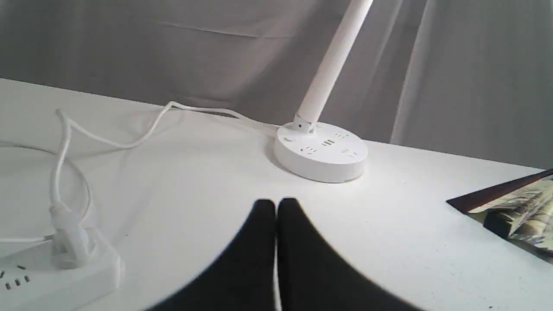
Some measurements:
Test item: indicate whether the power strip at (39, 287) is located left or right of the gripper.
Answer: left
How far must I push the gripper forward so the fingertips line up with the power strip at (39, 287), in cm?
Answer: 13.4 centimetres
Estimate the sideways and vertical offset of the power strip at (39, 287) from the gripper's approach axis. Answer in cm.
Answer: left by 17.5 centimetres, down by 14.1 centimetres
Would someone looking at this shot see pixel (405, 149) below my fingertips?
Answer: no
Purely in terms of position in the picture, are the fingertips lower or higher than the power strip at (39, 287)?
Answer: higher
